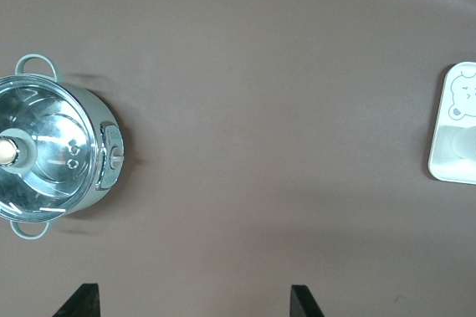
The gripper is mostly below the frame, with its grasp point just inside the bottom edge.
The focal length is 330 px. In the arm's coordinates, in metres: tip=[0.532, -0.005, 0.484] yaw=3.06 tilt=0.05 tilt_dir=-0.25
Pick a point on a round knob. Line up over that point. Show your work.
Round knob: pixel (2, 149)
Where the gripper would land: (223, 191)
Offset right in the image ≈ -0.315 m
Offset up in the image ≈ 0.090 m
Image right, in the arm's axes = (cos(yaw), sin(yaw)) = (cos(3.06), sin(3.06)) = (-0.997, 0.082)
Image up, in the arm's axes = (-sin(yaw), cos(yaw)) = (-0.082, -0.997)
Move = offset right × image right + offset up × image up = -0.315 × (-0.997, 0.082) + 0.090 × (-0.082, -0.997) = (0.307, -0.116) m
Target = tip + move = (0.532, -0.005) + (0.307, -0.116) = (0.839, -0.121) m
Length of the move = √(0.307² + (-0.116)²) = 0.328 m
Already lined up (within 0.02 m)? 0.328 ≥ 0.02, so no
